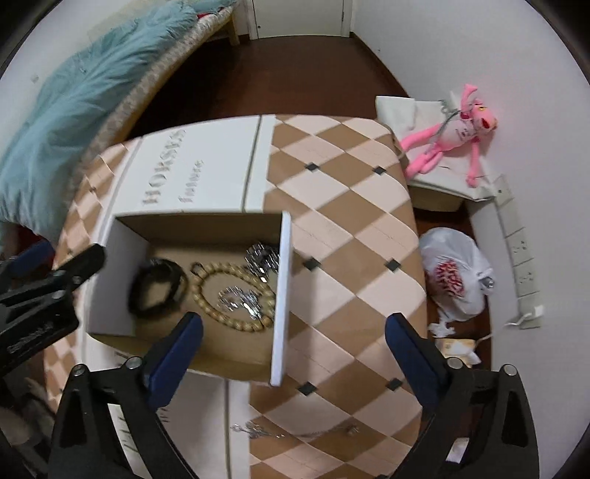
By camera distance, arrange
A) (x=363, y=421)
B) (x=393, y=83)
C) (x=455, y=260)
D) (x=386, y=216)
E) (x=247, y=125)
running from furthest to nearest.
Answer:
(x=393, y=83) → (x=455, y=260) → (x=247, y=125) → (x=386, y=216) → (x=363, y=421)

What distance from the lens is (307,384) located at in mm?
181

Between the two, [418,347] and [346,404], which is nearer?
[418,347]

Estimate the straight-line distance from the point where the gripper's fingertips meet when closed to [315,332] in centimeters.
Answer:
8.1

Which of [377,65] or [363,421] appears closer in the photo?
[363,421]

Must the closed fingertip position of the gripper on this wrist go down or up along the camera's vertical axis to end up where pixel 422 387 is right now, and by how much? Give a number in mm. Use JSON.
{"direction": "down", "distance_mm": 18}

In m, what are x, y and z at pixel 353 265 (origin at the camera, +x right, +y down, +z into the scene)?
(0.059, 0.014, 0.218)

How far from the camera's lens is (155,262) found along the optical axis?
19.2cm

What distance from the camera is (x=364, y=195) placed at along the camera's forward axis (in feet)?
0.802

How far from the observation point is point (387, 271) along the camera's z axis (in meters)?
0.214

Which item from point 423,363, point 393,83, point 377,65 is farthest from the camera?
point 377,65

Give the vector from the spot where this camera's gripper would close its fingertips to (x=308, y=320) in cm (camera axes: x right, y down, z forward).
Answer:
(1.2, 2.8, 7.3)

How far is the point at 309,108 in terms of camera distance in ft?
3.082

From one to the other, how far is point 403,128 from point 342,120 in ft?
1.613

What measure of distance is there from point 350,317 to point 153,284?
21.0 cm

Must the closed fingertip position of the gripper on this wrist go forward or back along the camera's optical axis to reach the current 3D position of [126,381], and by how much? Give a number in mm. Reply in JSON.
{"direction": "back", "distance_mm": 77}

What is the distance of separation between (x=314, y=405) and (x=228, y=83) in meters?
1.532

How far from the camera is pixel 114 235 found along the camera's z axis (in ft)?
0.566

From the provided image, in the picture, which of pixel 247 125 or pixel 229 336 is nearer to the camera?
pixel 229 336

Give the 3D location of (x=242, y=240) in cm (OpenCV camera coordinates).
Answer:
(-4.8, -0.9, 21.1)

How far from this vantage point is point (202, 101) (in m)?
1.018

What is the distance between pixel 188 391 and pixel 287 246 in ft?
0.589

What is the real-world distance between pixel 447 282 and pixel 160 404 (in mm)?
600

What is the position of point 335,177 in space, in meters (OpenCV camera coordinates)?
(0.049, -0.085, 0.254)

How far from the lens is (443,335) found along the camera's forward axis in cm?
54.9

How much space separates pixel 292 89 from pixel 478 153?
3.186ft

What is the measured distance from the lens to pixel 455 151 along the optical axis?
1.819 ft
